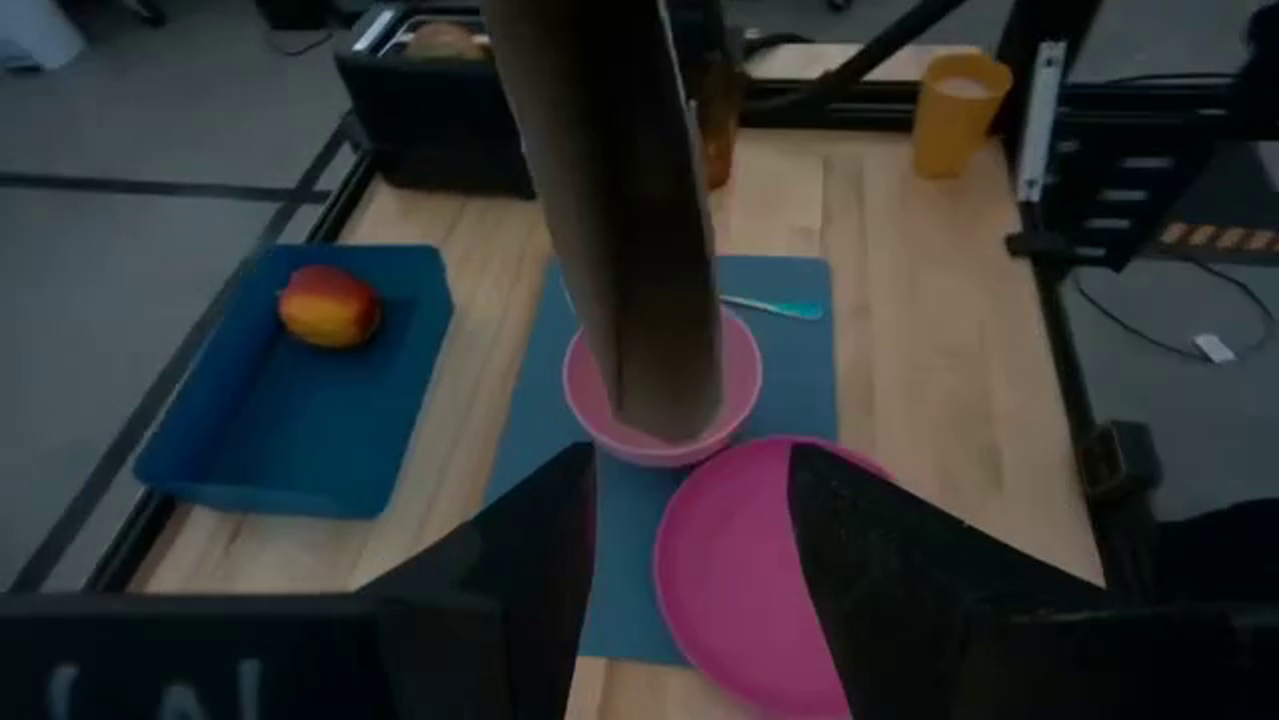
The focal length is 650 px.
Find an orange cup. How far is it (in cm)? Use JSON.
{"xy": [966, 83], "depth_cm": 65.7}
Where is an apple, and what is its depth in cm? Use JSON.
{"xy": [330, 311], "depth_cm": 58.5}
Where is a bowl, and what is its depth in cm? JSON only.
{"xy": [744, 361], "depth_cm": 51.1}
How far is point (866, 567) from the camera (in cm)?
7.8
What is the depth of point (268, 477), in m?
0.553
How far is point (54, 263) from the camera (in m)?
2.150
